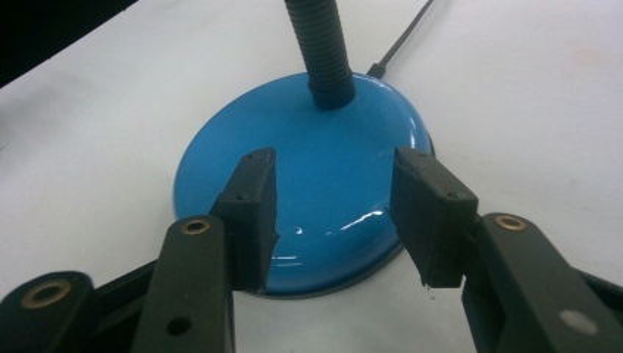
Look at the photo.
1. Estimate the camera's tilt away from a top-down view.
~41 degrees
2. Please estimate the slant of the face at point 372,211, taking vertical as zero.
~72 degrees
